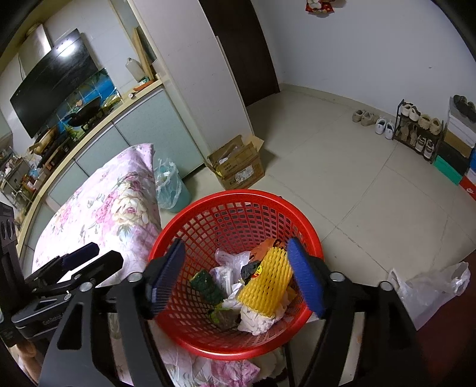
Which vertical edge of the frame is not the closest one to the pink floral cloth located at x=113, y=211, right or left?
right

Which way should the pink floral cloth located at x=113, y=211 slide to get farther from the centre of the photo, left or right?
left

